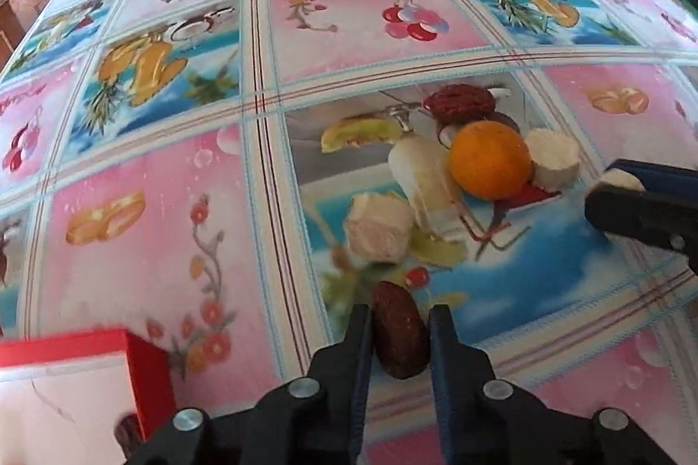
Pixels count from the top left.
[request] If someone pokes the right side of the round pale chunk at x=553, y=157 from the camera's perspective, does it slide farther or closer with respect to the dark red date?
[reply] closer
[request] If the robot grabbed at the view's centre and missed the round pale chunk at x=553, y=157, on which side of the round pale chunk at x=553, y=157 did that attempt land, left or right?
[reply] left
